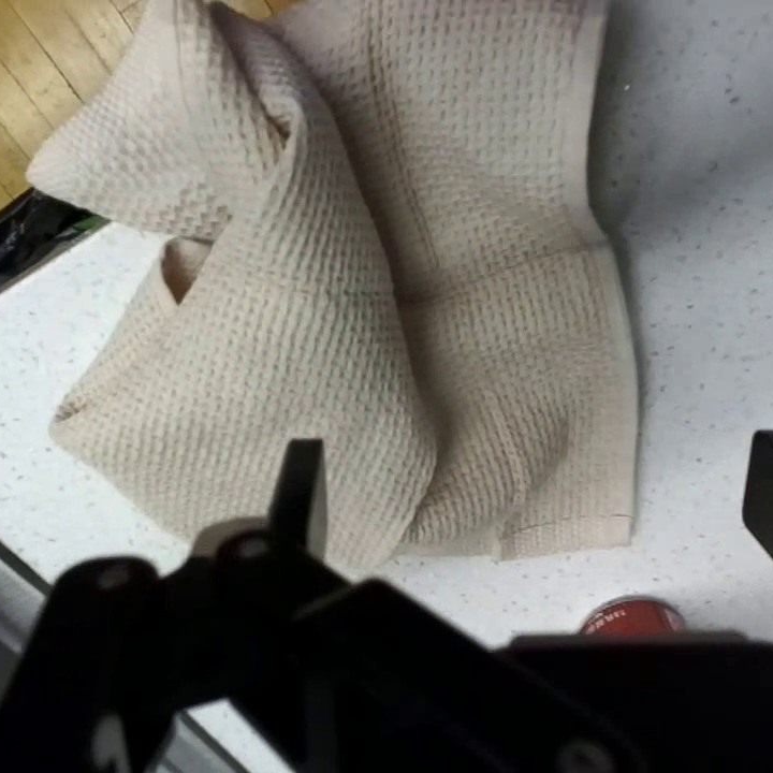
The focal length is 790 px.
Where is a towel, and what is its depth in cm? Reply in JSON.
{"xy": [375, 309], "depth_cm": 26.7}
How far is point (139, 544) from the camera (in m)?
0.370
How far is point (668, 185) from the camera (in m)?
0.291
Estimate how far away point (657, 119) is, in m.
0.280
